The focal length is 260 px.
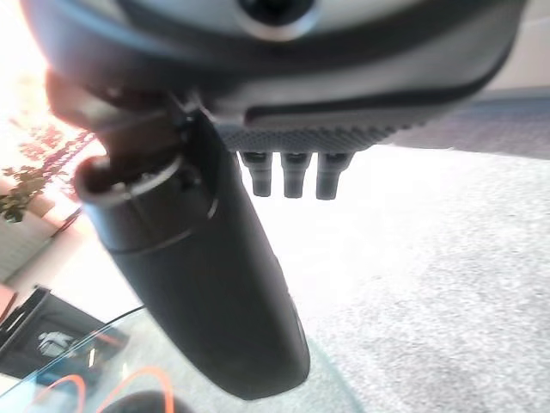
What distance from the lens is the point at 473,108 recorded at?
2.278ft

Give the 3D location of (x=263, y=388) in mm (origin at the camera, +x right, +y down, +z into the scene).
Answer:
(-3, 46, 68)

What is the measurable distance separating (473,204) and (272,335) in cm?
60.7

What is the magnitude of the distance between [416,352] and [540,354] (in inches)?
6.01

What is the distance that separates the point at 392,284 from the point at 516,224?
23.1 centimetres

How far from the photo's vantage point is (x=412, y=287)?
1.592ft

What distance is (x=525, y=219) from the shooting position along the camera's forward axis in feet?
1.460

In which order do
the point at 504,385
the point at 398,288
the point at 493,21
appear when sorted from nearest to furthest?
the point at 493,21
the point at 504,385
the point at 398,288

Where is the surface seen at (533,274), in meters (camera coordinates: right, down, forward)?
(0.387, 0.093, 0.386)

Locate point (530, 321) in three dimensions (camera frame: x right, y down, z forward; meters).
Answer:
(0.352, 0.149, 0.353)

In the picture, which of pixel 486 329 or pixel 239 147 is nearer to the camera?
pixel 239 147

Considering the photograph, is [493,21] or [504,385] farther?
[504,385]

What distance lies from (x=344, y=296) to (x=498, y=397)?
276 millimetres

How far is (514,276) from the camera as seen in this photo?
40.0 cm

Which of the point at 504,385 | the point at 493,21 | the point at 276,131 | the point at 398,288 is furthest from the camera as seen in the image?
the point at 398,288

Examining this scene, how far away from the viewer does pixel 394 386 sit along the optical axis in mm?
404

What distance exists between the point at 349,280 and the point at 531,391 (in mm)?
316

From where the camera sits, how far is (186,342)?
6.3 cm

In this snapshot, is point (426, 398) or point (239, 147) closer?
point (239, 147)

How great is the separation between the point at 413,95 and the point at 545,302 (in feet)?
1.596

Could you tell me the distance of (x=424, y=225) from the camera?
554 mm

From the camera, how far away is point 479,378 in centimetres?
35.1

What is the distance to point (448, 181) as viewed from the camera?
1.952ft
